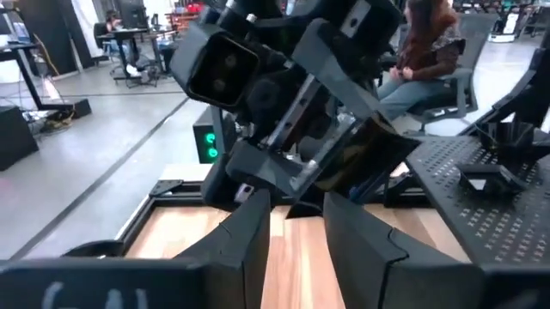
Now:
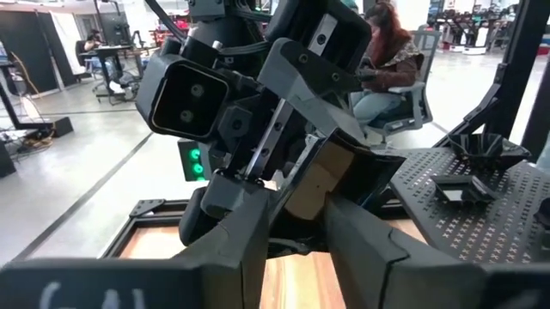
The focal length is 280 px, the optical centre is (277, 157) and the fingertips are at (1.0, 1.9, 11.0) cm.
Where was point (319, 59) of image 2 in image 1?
[350, 41]
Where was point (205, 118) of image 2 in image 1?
[235, 89]
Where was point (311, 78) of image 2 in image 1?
[342, 59]
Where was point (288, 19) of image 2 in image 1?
[325, 1]
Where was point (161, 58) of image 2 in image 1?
[200, 28]
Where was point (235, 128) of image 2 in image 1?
[263, 100]
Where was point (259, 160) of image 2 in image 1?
[282, 132]
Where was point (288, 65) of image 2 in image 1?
[322, 45]
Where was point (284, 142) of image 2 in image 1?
[307, 117]
